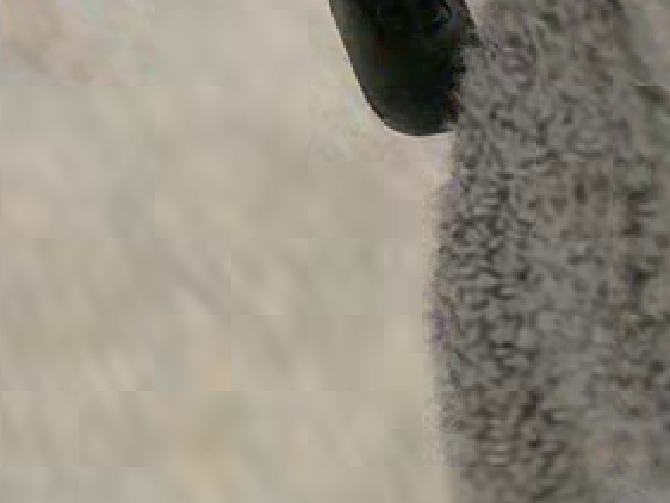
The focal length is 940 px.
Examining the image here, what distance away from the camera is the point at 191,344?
0.54 m

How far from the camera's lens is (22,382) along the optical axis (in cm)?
53.0

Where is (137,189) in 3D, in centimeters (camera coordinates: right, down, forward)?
(-10.9, -3.6, 54.4)

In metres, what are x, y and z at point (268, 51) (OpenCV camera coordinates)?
(-0.038, -0.119, 0.562)

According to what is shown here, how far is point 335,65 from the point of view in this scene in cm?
56.7

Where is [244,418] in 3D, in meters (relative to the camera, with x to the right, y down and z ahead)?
(-0.049, 0.094, 0.546)

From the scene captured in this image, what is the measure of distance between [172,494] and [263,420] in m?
0.06

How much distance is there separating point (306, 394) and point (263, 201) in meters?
0.12

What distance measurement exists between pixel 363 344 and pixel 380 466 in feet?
0.23

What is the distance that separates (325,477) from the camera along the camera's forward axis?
1.809 ft

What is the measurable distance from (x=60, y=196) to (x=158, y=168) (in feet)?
0.18

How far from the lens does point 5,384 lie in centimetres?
52.8

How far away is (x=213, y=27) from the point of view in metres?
0.56

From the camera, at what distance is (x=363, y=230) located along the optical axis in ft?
1.85

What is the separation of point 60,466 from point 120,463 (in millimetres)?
30

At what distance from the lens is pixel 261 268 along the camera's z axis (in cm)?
55.3

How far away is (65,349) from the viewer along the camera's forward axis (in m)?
0.53

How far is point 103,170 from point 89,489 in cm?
17.4
